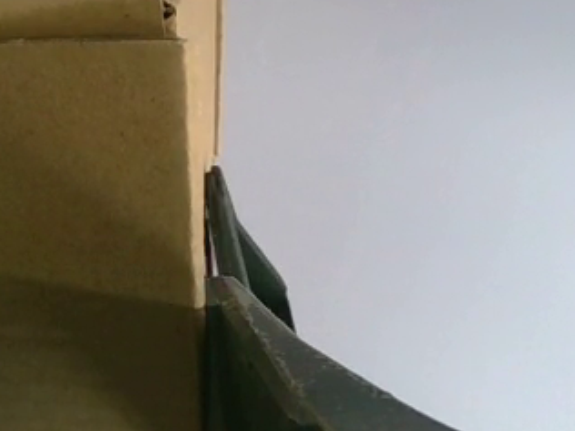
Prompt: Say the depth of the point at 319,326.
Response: 74.7 cm.

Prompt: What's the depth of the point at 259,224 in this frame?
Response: 73.2 cm.

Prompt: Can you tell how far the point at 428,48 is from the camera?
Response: 74.0 cm.

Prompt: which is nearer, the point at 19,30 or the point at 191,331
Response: The point at 19,30.

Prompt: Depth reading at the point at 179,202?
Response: 11.3 cm.

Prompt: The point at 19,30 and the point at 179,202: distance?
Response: 3.3 cm.

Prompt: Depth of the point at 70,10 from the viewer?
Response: 10.0 cm.

